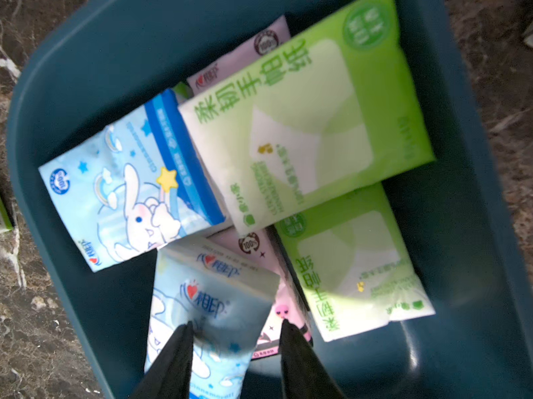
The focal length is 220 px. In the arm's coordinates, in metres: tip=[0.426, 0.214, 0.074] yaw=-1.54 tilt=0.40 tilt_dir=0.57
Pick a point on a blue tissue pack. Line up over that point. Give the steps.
Blue tissue pack: at (212, 304)
Where the gripper would land: (235, 331)
Gap right in the picture ≈ -0.009 m
Gap up in the picture ≈ 0.013 m
Picture right, in the arm's axes = (cos(yaw), sin(yaw)) = (cos(-1.54), sin(-1.54)) = (0.031, -1.000)
Picture up, in the arm's axes = (-sin(yaw), cos(yaw)) = (1.000, 0.031)
Move = gap right × picture right + gap up × picture up = -0.009 × (0.031, -1.000) + 0.013 × (1.000, 0.031) = (0.013, 0.009) m
Goal = tip + move = (0.426, 0.214) + (0.013, 0.009) = (0.439, 0.223) m
Distance to move = √(0.013² + 0.009²) = 0.016 m
Lined up before the move (within 0.02 m)? 0.016 < 0.02, so yes
